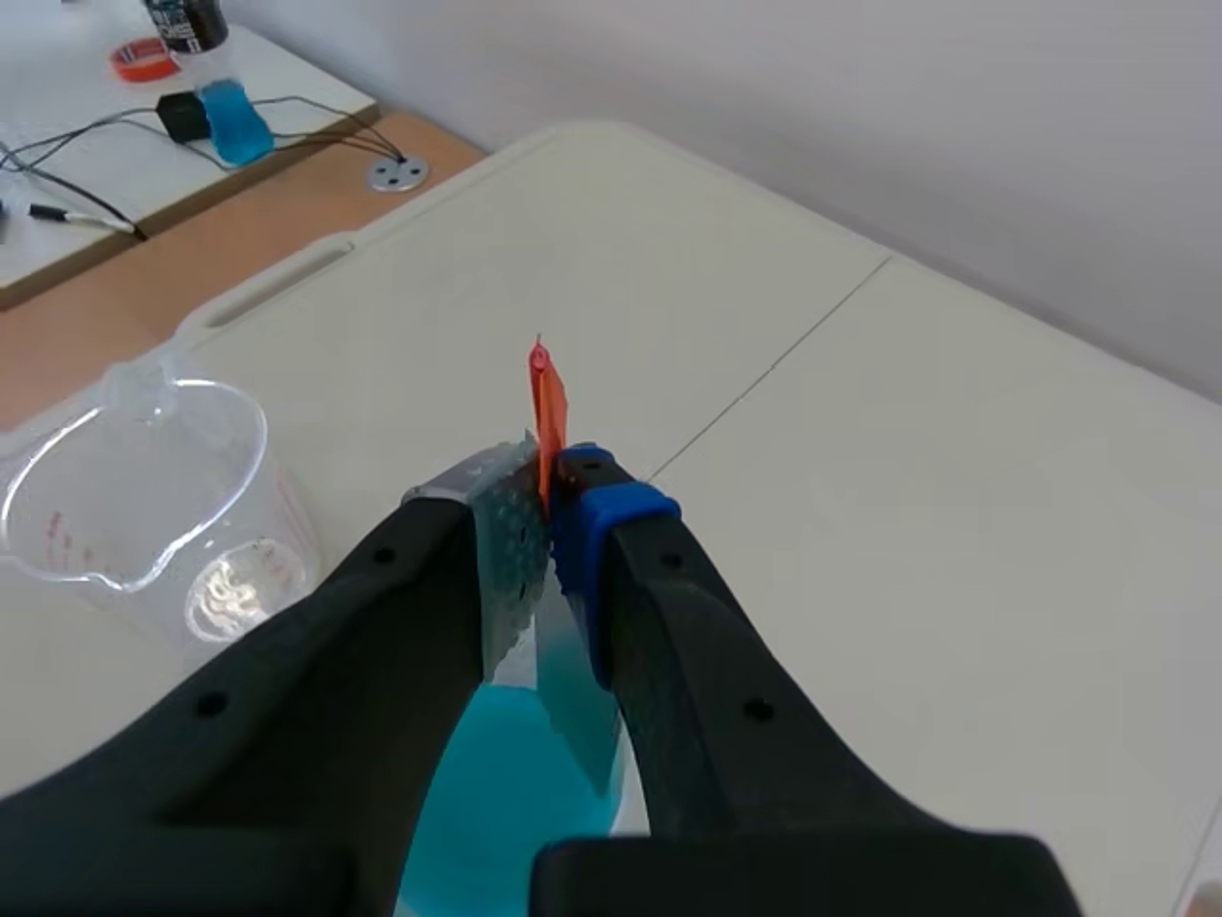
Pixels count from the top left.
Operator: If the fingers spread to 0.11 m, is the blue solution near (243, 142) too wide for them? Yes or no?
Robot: No
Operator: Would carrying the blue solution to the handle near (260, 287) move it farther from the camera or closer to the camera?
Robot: Closer
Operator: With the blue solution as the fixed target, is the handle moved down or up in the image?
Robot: Up
